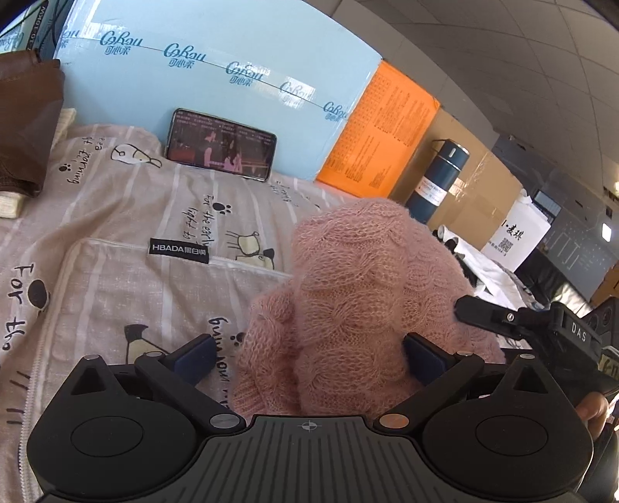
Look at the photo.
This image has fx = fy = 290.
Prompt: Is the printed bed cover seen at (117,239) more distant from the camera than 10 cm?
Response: Yes.

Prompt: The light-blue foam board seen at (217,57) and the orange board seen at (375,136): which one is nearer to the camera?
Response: light-blue foam board

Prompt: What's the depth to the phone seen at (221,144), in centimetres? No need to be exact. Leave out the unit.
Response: 37

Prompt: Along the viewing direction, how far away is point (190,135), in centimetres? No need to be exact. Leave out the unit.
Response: 34

